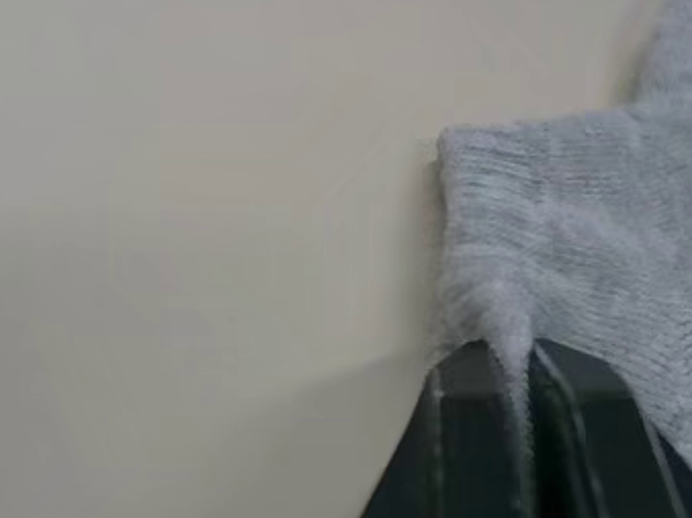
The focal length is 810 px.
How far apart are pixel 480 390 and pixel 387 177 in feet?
0.16

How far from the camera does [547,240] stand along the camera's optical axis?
107 mm

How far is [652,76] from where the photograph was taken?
0.14 metres

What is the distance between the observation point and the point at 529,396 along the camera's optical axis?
0.270ft

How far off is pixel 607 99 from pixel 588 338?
54 mm

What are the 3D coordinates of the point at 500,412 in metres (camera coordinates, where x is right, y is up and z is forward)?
(0.014, -0.014, 0.072)

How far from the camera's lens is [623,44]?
0.500ft

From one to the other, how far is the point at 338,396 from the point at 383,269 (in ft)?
0.06

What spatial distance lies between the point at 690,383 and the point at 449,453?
0.05 metres

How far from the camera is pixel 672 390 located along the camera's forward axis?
97 mm

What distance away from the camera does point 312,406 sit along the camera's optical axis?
0.10 meters

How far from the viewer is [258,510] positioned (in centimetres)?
8.9

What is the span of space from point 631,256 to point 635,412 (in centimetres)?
4.2

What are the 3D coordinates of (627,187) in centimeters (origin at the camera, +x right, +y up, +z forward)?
(4.1, 1.1, 11.5)

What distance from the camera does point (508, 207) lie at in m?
0.11

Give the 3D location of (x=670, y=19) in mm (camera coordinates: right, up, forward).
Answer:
(60, 44, 145)

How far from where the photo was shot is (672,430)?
0.09 metres
